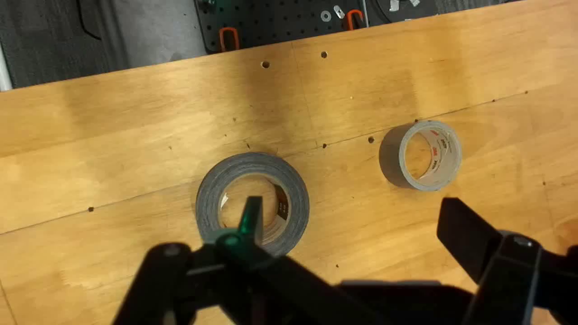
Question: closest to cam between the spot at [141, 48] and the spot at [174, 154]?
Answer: The spot at [174, 154].

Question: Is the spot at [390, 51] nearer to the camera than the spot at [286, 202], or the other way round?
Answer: The spot at [286, 202].

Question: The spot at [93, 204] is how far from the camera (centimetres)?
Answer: About 36.8 centimetres.

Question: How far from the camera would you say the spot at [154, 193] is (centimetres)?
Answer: About 38.5 centimetres.

